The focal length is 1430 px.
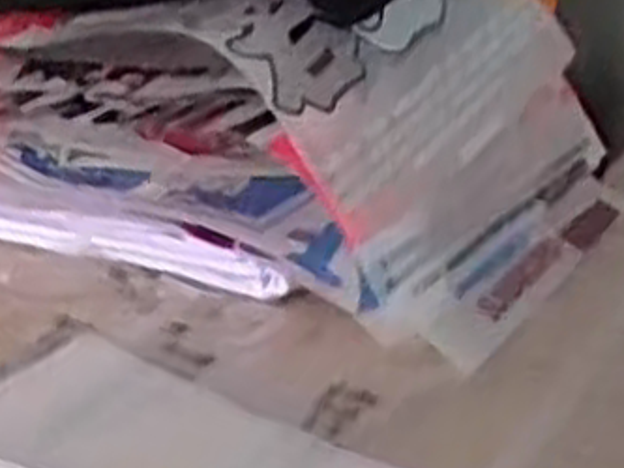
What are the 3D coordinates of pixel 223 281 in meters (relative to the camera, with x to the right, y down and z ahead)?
(-0.047, 0.025, 0.756)

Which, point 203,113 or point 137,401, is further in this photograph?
point 203,113

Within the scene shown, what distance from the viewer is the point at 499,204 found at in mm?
777

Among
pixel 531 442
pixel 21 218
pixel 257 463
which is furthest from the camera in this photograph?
pixel 21 218

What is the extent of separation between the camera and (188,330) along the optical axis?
2.281 ft

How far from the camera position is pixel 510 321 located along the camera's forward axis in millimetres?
723

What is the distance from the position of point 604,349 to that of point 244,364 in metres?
0.179

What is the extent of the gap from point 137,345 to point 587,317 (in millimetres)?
231

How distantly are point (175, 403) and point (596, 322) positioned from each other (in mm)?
230

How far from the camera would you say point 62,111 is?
77.6 centimetres

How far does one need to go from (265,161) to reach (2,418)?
20.1 centimetres

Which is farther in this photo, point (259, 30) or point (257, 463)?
point (259, 30)

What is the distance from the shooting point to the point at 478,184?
2.546 feet

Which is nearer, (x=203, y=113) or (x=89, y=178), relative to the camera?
(x=203, y=113)

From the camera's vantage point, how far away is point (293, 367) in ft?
2.203

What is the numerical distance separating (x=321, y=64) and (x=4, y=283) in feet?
0.656

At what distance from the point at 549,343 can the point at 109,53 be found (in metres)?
0.275

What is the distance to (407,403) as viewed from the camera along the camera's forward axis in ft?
2.136

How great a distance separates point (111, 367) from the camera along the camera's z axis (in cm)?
66.1

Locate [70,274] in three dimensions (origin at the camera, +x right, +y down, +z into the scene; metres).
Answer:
(-0.131, 0.022, 0.766)

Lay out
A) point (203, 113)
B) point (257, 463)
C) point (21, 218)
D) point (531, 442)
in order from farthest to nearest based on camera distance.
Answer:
1. point (21, 218)
2. point (203, 113)
3. point (531, 442)
4. point (257, 463)

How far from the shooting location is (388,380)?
0.662m

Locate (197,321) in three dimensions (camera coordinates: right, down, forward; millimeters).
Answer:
(-57, 43, 705)
